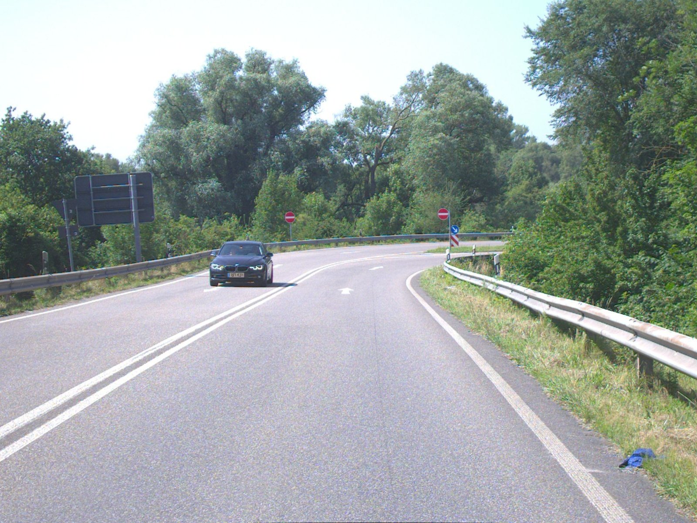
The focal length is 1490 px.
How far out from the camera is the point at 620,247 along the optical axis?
138ft

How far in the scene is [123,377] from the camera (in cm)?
1597

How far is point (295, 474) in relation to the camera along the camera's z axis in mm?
9614

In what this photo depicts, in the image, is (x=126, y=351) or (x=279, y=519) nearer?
(x=279, y=519)

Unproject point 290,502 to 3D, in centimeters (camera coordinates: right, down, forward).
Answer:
(-33, 138, 862)

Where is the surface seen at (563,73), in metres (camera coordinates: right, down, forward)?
(9.92, -8.58, 68.60)

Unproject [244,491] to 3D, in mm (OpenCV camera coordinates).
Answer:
(-626, 1374, 8987)

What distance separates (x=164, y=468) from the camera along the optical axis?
31.9 feet

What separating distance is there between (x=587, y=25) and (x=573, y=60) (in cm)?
368

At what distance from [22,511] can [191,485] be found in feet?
4.12

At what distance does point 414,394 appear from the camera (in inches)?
569

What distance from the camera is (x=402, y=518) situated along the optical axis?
8.22 m

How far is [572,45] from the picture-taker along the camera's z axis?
70.1m

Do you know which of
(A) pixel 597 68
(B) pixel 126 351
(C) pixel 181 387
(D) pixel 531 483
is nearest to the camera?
(D) pixel 531 483

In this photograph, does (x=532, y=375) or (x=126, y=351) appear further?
(x=126, y=351)

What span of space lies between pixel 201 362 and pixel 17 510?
9.48 metres

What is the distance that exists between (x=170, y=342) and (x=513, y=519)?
42.9ft

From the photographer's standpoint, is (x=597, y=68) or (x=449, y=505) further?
(x=597, y=68)

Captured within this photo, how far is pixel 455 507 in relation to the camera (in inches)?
338

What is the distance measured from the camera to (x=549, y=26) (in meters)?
70.4

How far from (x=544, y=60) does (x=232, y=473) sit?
6440cm

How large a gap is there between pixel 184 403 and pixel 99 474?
13.2ft

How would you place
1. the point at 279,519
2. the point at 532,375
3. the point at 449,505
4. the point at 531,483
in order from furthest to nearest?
the point at 532,375
the point at 531,483
the point at 449,505
the point at 279,519
